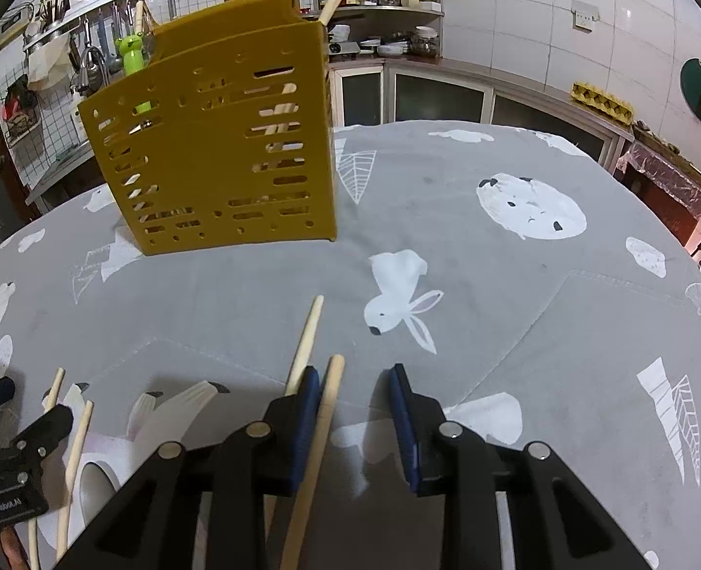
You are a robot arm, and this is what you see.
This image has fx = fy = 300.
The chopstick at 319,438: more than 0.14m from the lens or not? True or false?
False.
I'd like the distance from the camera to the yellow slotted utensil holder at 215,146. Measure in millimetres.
138mm.
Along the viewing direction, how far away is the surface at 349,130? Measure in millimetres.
299mm or so.
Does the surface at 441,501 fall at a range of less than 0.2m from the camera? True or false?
True.
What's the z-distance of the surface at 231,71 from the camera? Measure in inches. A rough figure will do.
4in from the camera.
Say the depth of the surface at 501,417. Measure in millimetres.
The camera is 106mm from the surface at 501,417.
